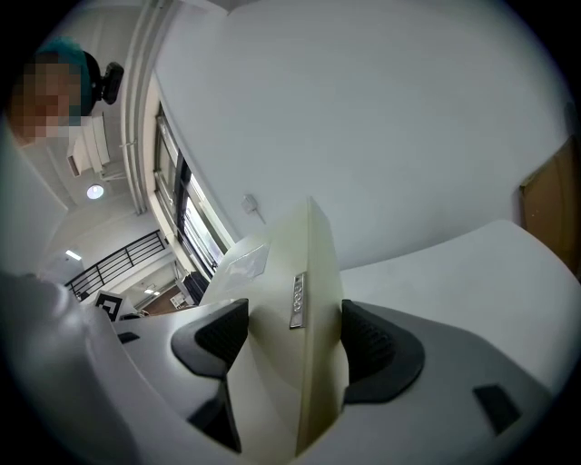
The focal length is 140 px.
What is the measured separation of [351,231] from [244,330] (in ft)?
1.663

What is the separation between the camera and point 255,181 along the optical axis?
0.671 metres

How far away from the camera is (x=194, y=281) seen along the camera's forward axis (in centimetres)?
257.1

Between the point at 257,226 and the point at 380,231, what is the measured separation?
0.635m

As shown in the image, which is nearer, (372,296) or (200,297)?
(372,296)

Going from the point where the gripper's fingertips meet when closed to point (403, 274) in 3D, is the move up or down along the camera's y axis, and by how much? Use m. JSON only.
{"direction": "down", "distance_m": 0.054}

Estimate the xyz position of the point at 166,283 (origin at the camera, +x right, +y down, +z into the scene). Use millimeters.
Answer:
(-4788, 1999, 4079)

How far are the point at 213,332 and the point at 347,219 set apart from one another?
1.724ft

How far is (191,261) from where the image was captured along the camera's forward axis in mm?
3421

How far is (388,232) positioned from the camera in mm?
432

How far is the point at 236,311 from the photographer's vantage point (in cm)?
9.4

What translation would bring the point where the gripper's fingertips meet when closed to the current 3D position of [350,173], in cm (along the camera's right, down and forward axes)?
(22.0, -25.7, 32.6)

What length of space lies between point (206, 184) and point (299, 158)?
793 mm

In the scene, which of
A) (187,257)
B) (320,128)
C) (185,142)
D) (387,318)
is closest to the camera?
(387,318)

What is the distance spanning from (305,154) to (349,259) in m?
0.469

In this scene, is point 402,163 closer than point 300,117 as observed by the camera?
Yes

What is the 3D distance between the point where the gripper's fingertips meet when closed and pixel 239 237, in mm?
907

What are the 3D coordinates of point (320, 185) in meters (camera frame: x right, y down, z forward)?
(0.118, -0.182, 0.510)

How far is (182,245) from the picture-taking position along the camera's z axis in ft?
11.085

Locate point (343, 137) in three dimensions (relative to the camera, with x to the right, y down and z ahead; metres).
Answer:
(0.183, -0.322, 0.392)

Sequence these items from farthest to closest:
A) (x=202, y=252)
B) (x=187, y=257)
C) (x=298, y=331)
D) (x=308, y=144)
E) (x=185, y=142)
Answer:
(x=187, y=257) > (x=202, y=252) > (x=185, y=142) > (x=308, y=144) > (x=298, y=331)

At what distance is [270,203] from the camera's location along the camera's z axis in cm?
68.1

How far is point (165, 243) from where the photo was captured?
3.786m

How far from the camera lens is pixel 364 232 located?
1.592 feet

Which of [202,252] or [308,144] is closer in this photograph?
[308,144]

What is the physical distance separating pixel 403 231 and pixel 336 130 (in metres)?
0.422

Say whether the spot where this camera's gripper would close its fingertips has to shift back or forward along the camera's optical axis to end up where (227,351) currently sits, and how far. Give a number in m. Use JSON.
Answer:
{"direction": "back", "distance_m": 0.034}
